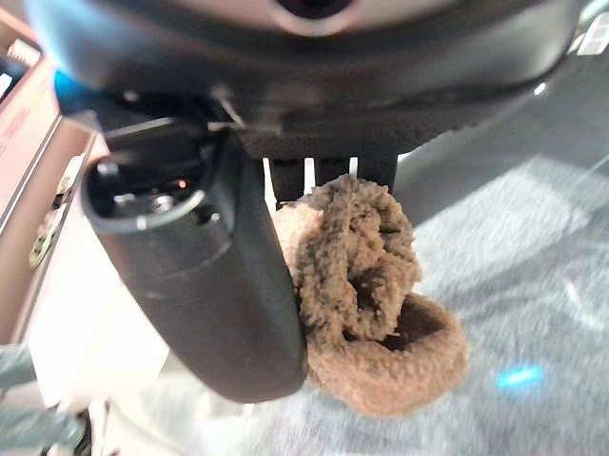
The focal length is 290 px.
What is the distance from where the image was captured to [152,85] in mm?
47

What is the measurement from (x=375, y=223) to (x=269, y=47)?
0.05m

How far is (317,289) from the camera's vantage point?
7.1 cm

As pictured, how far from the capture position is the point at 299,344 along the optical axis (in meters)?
0.07

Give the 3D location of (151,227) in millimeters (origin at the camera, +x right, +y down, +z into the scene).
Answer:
(-26, -2, 49)

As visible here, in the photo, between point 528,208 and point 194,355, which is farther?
point 528,208

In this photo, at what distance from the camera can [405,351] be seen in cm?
7.6

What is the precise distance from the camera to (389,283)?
7.6cm

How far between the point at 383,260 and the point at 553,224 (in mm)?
443

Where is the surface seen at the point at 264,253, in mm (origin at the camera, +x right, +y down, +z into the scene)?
(-9, 4, 62)

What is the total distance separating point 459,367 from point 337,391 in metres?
0.03

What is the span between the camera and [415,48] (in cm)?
4.4

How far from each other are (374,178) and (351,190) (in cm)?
2.7

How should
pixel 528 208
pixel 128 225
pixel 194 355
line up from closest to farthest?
1. pixel 128 225
2. pixel 194 355
3. pixel 528 208

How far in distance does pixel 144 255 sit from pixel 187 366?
0.04 m

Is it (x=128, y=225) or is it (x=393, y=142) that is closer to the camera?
(x=128, y=225)

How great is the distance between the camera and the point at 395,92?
0.05 metres

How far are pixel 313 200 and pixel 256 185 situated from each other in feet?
0.09

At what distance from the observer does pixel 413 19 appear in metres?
0.04

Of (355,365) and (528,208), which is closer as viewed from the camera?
(355,365)

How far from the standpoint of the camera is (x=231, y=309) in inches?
2.44

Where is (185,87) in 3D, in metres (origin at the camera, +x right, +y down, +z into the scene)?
(-0.020, -0.025, 0.047)

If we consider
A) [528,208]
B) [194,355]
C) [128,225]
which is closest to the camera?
[128,225]
